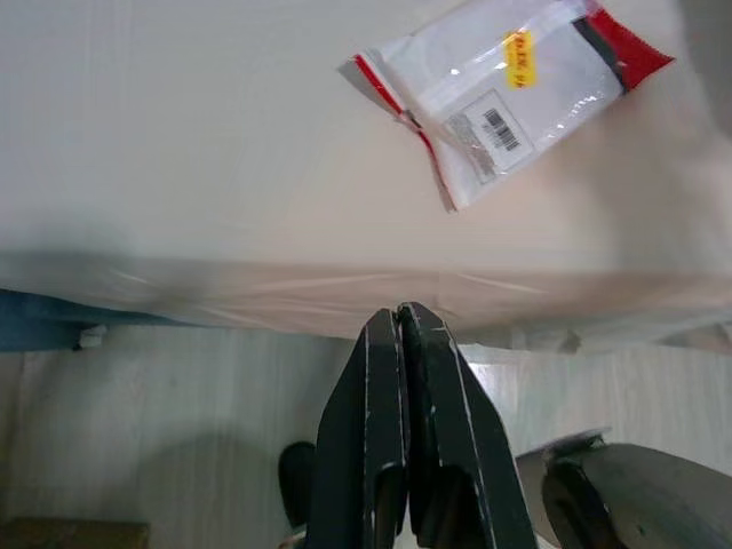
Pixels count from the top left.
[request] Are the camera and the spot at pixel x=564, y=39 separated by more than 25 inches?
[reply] no
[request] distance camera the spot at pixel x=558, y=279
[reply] about 11.1 inches
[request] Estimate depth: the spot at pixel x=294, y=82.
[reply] about 10.7 inches
